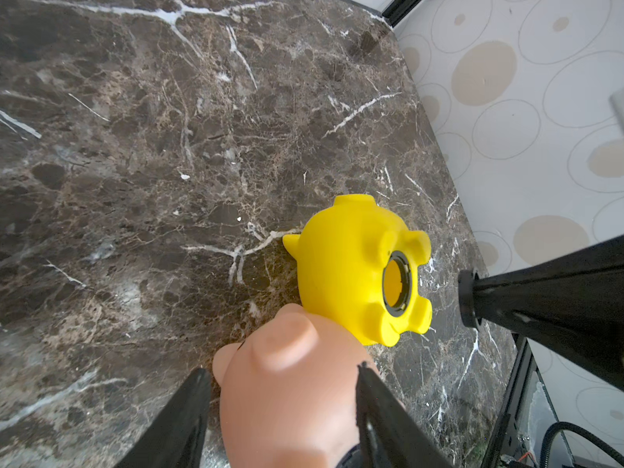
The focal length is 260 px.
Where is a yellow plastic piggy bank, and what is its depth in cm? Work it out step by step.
Position in the image: (357, 250)
Endpoints: (342, 195), (388, 346)
Span in the image = √((388 - 342)² + (346 - 195)²) = 158 px
Actual span ≈ 11.2 cm
Depth = focal length × actual span / span in the image = 260 × 11.2 / 158 = 18.4 cm
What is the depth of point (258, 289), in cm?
23.5
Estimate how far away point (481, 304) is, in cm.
15.4
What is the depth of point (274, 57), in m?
0.319
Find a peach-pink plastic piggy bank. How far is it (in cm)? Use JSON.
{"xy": [286, 376], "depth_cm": 13.4}
